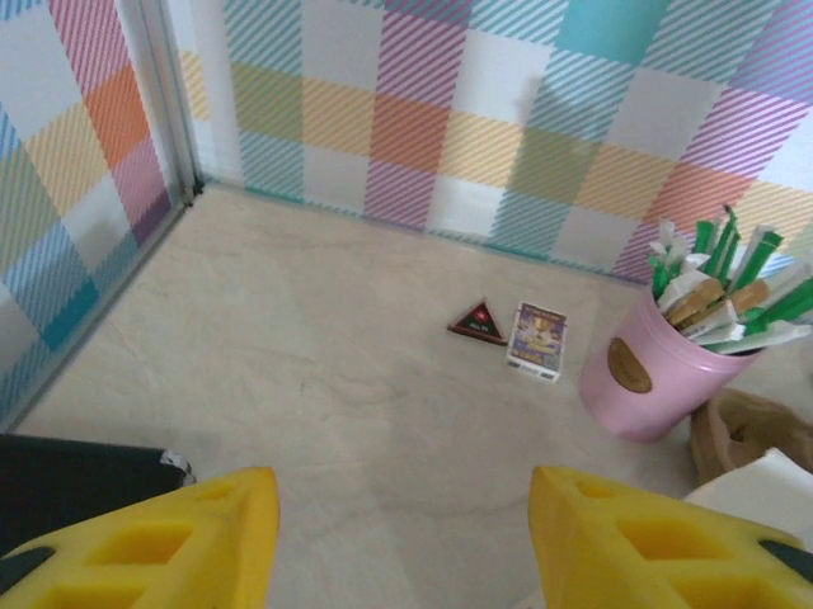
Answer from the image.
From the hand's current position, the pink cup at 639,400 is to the right.
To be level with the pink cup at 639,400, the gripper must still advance 30.8 cm.
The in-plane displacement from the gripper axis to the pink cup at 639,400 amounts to 22.4 cm right and 20.9 cm down.
